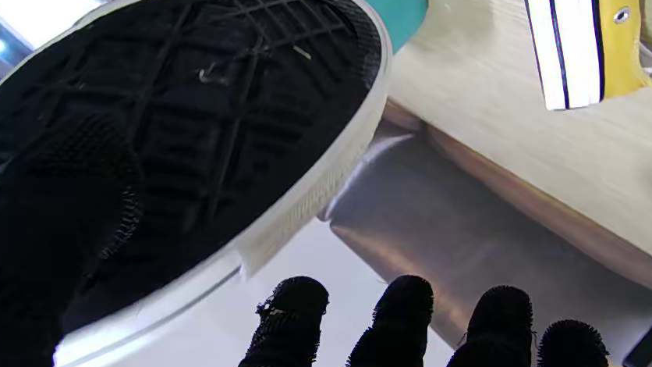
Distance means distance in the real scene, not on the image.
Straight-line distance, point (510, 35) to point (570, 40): 135 millimeters.
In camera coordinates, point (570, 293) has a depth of 466 millimeters.
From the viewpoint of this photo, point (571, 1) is 221 millimeters away.
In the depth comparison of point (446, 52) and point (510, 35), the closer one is point (510, 35).
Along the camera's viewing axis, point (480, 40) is 407 millimeters out.
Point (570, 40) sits 240 millimeters from the camera.
